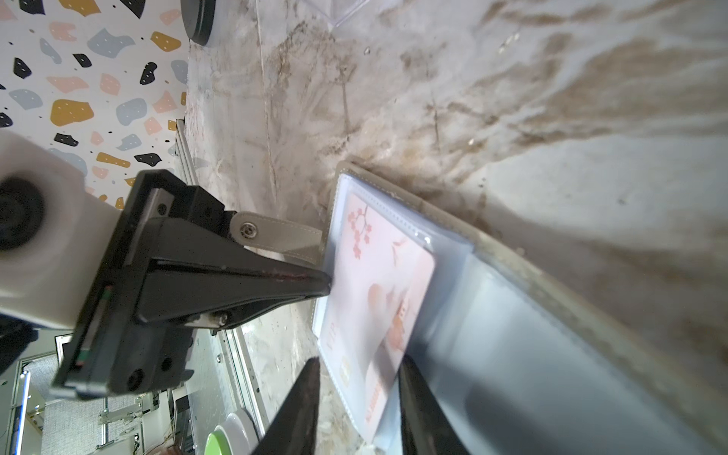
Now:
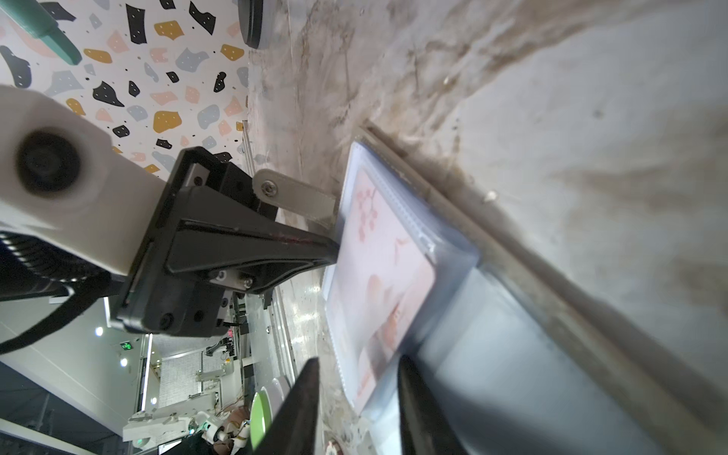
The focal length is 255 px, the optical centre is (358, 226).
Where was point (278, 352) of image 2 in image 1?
[233, 382]
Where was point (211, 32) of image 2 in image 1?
[138, 15]
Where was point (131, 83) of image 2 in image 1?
[18, 61]
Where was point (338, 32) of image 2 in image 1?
[334, 62]
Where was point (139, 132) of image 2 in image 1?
[28, 123]
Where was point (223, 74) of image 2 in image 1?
[153, 65]
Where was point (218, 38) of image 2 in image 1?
[148, 23]
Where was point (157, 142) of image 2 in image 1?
[56, 137]
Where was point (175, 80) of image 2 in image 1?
[86, 64]
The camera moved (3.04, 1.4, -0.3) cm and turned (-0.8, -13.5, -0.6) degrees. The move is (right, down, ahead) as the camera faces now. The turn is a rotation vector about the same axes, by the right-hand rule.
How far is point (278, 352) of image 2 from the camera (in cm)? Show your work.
Match in image 1: (233, 382)
Lens distortion: small, but non-square pixels can throw off triangulation
Depth ~ 34.5 cm
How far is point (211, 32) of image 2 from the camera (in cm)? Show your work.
Match in image 1: (138, 15)
Lens distortion: small, but non-square pixels can throw off triangulation
Depth ~ 46.7 cm
